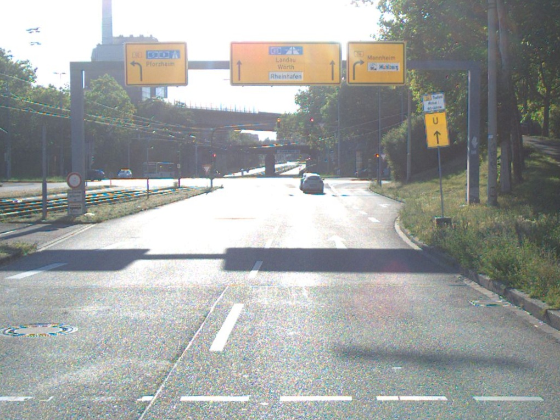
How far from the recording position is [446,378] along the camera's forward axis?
6.78m

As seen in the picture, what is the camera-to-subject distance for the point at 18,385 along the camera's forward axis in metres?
6.82

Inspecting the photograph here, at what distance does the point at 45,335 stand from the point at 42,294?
11.2 feet

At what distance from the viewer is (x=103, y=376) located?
23.1ft

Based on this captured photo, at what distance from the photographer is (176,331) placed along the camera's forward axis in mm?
9012

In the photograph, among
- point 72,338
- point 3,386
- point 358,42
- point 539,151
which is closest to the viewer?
point 3,386

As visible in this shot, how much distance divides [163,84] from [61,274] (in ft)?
72.2

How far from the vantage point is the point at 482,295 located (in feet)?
38.6

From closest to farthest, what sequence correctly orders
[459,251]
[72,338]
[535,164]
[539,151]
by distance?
[72,338] → [459,251] → [535,164] → [539,151]

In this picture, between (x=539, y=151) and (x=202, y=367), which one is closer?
(x=202, y=367)

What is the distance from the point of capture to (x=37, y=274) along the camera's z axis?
1475 cm

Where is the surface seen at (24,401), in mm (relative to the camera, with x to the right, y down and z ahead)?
(-1715, 1228, 6170)

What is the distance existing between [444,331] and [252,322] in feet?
6.82

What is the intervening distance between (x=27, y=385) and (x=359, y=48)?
30.2 m

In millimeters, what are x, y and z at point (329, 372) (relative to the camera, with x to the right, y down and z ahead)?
(402, 1238, 7137)

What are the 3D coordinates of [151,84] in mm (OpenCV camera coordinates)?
(-5146, -4798, 35917)

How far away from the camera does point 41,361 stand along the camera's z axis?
7.64 m

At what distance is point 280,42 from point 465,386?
3004 centimetres

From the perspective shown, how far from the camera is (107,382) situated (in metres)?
6.87

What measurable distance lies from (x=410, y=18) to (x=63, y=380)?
50.0 m

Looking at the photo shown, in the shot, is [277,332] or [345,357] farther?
[277,332]

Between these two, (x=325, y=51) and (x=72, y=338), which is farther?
(x=325, y=51)

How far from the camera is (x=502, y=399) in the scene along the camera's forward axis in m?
6.22
